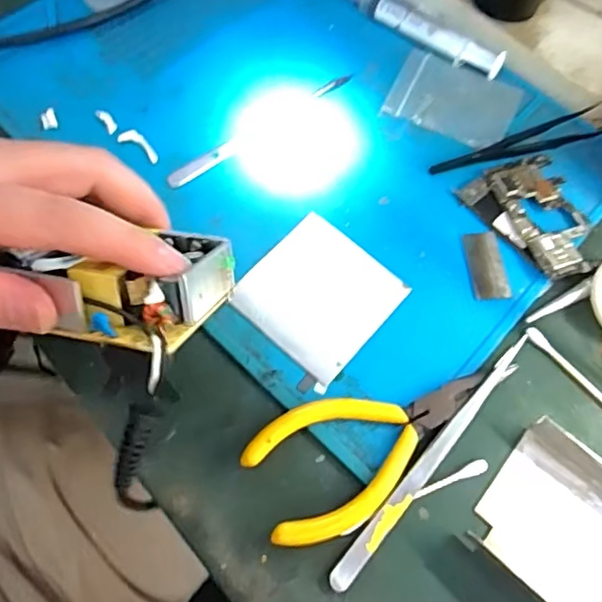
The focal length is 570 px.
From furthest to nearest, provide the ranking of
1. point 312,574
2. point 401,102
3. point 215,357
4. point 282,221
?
point 401,102 → point 282,221 → point 215,357 → point 312,574

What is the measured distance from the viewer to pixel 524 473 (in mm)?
260

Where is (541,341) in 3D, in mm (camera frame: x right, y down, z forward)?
(119, 20, 282)

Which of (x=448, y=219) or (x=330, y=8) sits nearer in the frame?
(x=448, y=219)

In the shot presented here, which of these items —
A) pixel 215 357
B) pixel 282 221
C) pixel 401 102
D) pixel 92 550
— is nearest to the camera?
pixel 215 357

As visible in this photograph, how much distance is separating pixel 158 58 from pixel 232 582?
29.0 centimetres

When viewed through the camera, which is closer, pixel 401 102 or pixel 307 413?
pixel 307 413

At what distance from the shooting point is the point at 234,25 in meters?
0.364

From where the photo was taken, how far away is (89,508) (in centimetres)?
43.5

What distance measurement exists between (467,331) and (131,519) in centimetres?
29.7

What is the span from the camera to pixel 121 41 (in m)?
0.348

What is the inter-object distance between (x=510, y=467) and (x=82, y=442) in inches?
12.80

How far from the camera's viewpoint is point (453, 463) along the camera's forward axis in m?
0.258

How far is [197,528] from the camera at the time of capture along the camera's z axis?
0.247 metres

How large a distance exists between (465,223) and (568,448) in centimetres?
12.1

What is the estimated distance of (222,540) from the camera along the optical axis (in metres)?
0.247

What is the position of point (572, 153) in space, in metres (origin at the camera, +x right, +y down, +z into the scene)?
(0.159, -0.086, 0.324)

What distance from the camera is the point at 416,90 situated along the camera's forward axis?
338mm

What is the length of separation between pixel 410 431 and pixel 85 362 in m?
0.151

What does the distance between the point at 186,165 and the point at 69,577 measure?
30.1 centimetres

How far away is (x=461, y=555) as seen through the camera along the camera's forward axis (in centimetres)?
24.8

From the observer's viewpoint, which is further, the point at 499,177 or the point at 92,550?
the point at 92,550

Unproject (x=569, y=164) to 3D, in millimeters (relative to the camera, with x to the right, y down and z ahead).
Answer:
(156, -79, 322)
